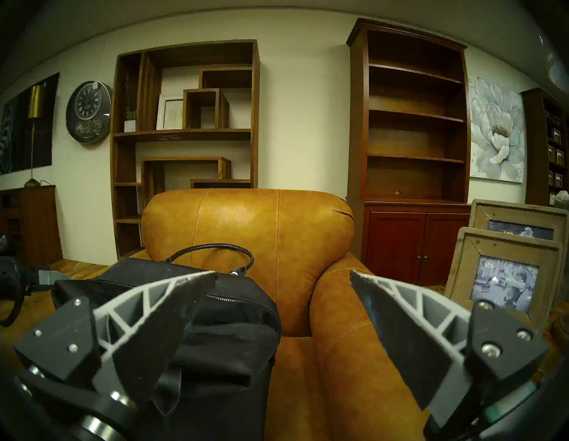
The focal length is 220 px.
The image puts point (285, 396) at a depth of 1.3 feet.
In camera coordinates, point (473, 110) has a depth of 5.5 feet.
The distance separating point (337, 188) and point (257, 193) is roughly 3.8 feet.
